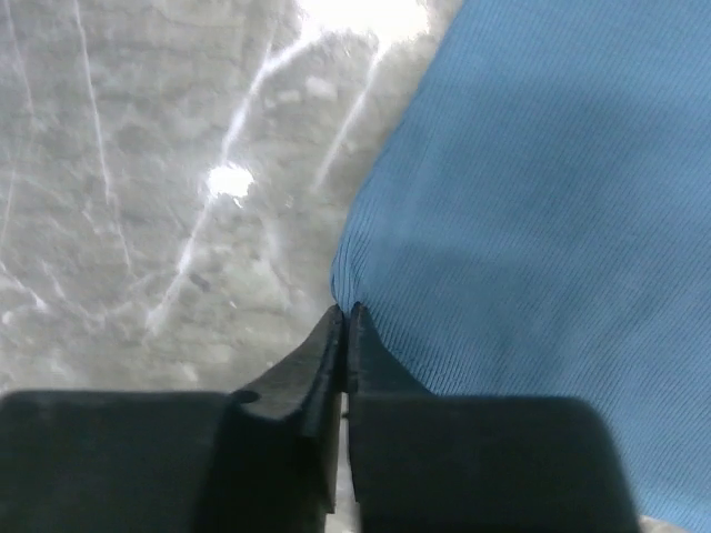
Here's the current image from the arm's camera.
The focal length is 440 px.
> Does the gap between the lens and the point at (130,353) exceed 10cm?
Yes.
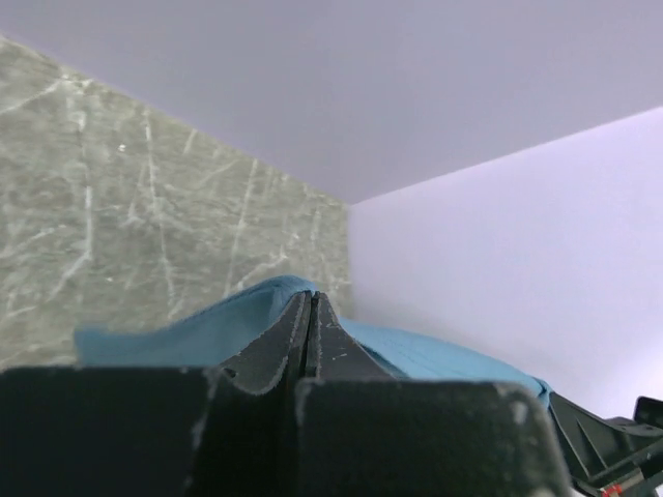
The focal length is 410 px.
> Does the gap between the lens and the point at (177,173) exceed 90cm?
No.
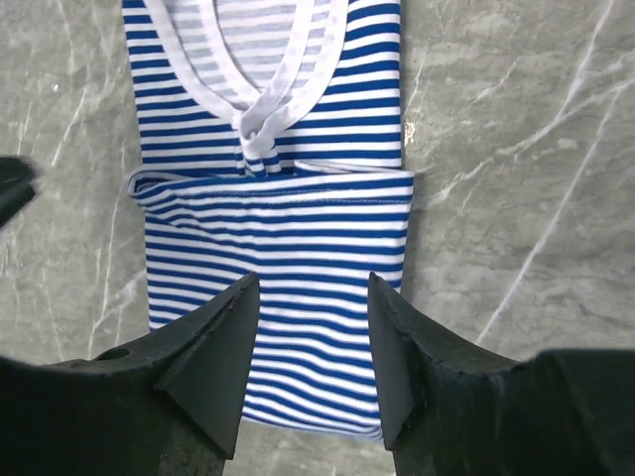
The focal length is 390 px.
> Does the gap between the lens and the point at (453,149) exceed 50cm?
No.
